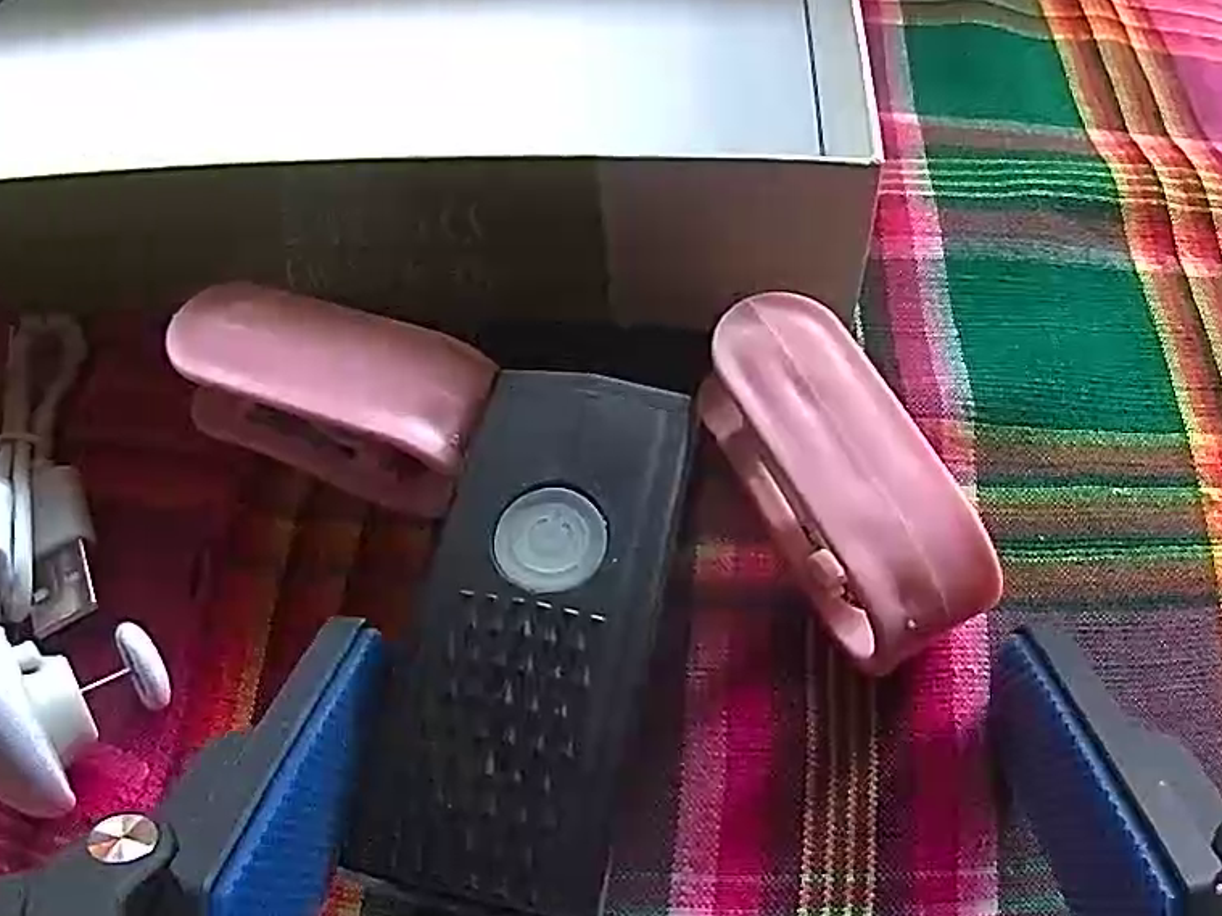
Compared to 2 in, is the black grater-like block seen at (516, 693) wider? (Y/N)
N
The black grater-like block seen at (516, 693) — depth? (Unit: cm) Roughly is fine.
10 cm
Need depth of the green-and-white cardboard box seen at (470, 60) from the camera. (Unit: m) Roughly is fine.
0.20 m
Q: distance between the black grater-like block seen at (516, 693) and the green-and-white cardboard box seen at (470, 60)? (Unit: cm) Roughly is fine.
15 cm
